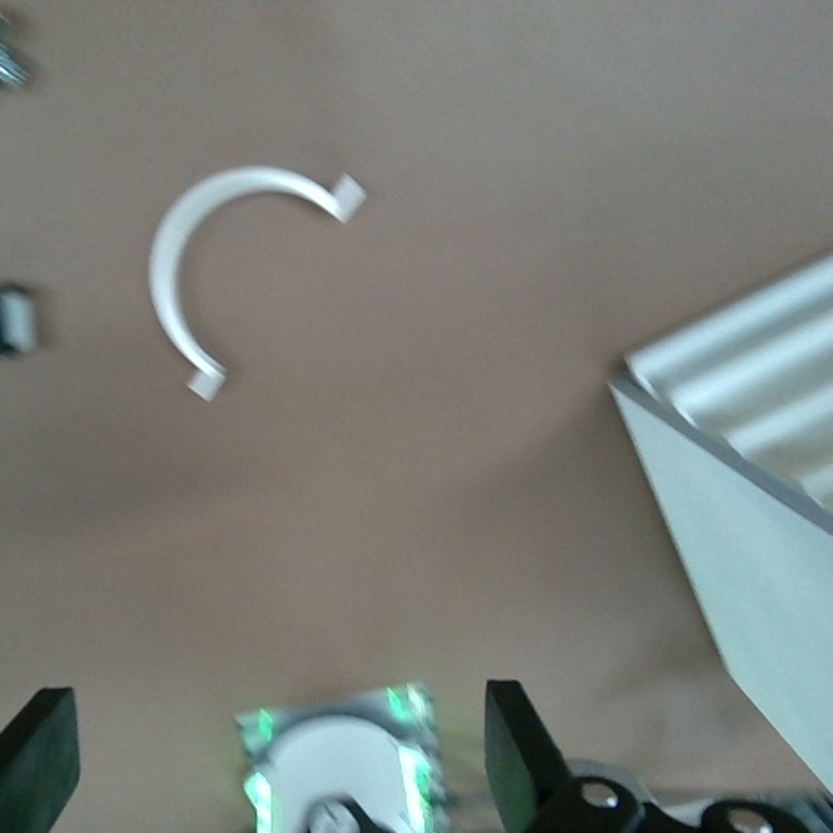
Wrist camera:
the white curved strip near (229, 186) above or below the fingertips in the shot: Above.
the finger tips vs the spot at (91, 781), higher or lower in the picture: Higher.
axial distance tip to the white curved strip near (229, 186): 353 mm.
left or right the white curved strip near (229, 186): Left.
